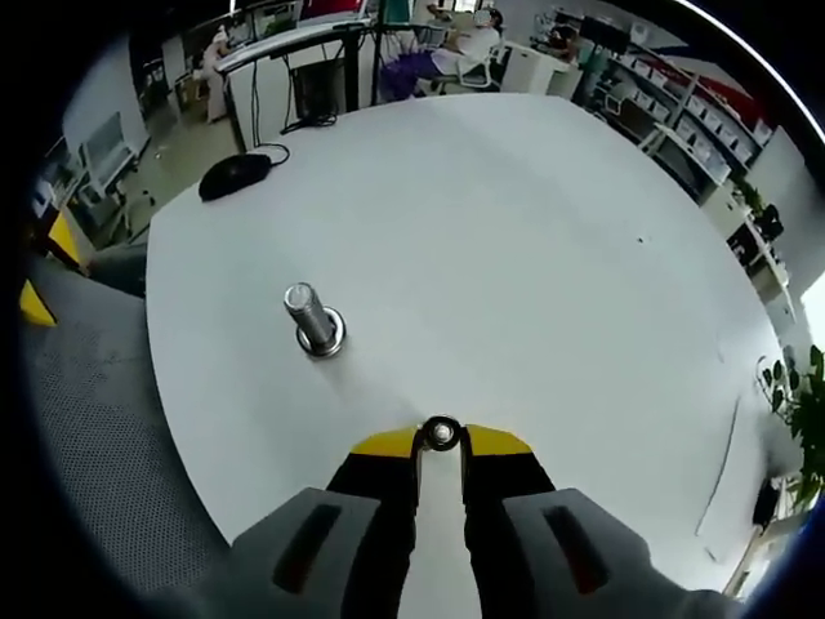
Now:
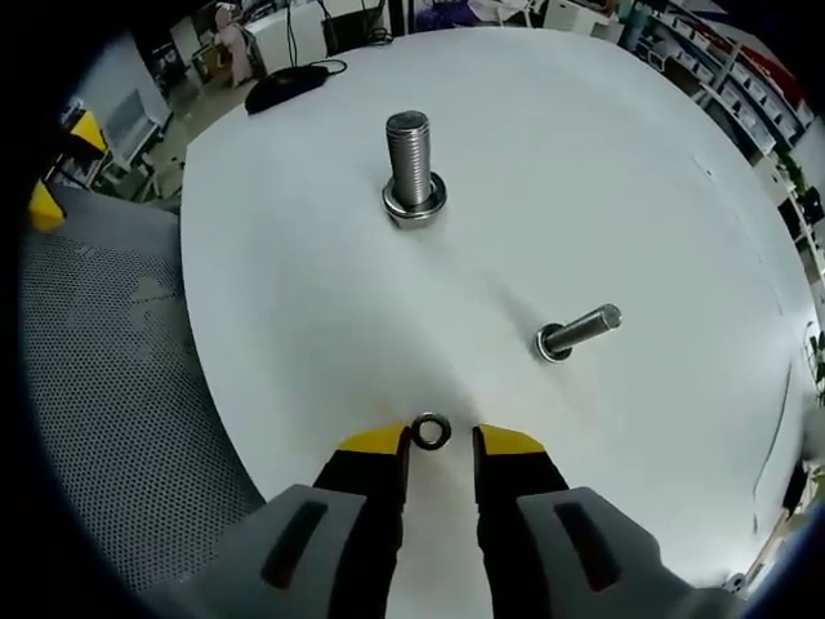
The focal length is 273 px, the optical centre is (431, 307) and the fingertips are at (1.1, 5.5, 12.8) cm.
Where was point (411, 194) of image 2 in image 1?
[317, 336]
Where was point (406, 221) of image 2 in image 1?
[317, 356]
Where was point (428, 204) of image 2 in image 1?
[331, 342]
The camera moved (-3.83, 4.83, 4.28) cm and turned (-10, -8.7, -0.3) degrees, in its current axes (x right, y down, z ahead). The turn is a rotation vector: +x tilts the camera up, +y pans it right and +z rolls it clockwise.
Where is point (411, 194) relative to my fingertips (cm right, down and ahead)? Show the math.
Same point in image 1: (317, 336)
Lens distortion: too large to triangulate
Depth ≈ 13.4 cm
Right of the camera ≈ -1.0 cm
Down from the camera ≈ -5.9 cm
From the fingertips = (right, down, depth) - fingertips = (-1.0, -5.9, 13.4) - (1.1, 5.5, 12.8) = (-2.1, -11.4, 0.6) cm
Between the fingers? no
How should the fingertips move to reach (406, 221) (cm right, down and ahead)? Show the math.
Same point in image 1: (317, 356)
Lens distortion: too large to triangulate
Depth ≈ 14.7 cm
Right of the camera ≈ -1.4 cm
Down from the camera ≈ -4.8 cm
From the fingertips = (right, down, depth) - fingertips = (-1.4, -4.8, 14.7) - (1.1, 5.5, 12.8) = (-2.5, -10.3, 1.9) cm
Between the fingers? no
